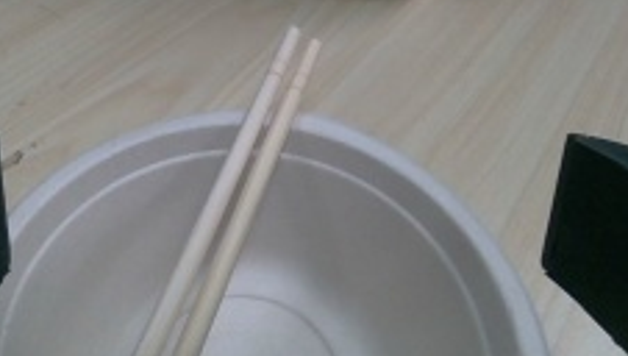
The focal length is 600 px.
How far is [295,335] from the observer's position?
0.609 ft

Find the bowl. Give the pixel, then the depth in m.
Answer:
(259, 315), 0.188 m

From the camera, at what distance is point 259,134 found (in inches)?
7.01

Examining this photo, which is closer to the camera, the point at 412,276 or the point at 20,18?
the point at 412,276

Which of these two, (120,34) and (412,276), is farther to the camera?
(120,34)

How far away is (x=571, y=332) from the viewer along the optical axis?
19.8cm

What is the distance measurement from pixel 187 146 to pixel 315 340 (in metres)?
0.069

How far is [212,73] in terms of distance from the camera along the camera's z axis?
25.5 centimetres

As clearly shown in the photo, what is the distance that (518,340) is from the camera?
0.477 feet

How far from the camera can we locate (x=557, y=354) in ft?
0.631

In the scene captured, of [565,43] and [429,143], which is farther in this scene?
[565,43]

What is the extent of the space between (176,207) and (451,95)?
0.134 metres

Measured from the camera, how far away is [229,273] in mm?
140

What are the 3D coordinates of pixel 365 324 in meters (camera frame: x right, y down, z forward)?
(0.014, 0.042, 0.184)

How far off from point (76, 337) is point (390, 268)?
0.089 meters

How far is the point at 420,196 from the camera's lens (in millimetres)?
169

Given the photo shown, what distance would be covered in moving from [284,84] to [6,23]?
0.140m

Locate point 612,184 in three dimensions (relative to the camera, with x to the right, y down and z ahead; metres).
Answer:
(0.041, 0.001, 0.091)
